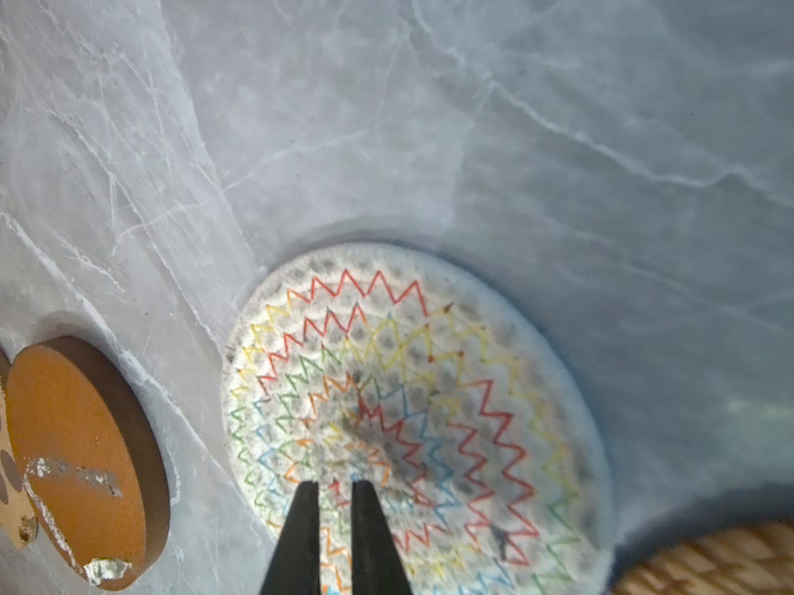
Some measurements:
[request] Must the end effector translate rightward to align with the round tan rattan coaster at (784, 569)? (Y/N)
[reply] Y
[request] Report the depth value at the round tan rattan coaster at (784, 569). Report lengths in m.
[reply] 0.068
